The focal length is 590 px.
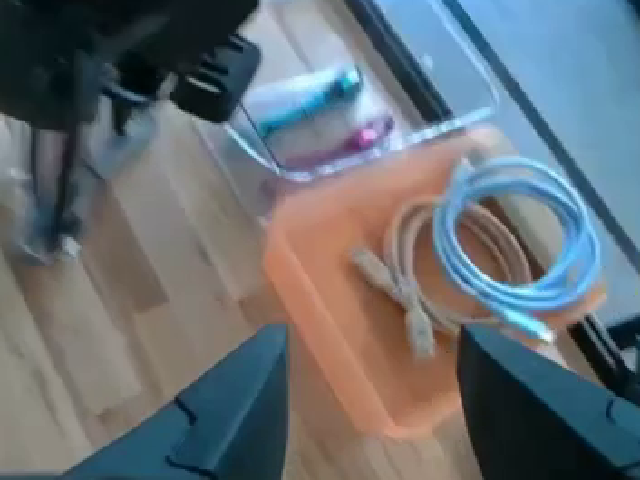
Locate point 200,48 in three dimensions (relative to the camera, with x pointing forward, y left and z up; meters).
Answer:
(0.255, 0.052, 0.083)

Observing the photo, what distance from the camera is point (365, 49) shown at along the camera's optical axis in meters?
0.634

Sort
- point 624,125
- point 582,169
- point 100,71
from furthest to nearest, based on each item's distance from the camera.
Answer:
point 624,125 → point 582,169 → point 100,71

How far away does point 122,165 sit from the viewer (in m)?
0.472

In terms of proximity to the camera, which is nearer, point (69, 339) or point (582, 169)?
point (69, 339)

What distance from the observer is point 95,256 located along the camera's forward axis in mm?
433

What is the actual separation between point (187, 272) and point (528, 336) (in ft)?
0.891

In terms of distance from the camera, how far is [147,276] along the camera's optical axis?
0.441 m

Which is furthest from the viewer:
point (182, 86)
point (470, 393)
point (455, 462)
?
point (455, 462)

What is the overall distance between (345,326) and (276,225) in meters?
0.108

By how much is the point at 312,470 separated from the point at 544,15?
2414 mm

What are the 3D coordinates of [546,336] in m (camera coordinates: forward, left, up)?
(0.452, -0.176, -0.075)

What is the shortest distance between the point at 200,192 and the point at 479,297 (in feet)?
0.801

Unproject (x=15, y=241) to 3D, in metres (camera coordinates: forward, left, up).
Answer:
(0.417, 0.216, -0.001)

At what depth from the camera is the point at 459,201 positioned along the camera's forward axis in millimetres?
528

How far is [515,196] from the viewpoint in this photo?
22.07 inches

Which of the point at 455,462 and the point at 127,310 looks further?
the point at 455,462

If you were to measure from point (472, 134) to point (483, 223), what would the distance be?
8.3 cm

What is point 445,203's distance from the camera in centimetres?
52.7

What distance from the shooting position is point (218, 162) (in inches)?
19.86

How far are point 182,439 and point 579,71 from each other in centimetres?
254.8

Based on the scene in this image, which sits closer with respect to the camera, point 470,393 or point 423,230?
point 470,393

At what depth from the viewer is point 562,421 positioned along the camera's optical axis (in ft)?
0.223
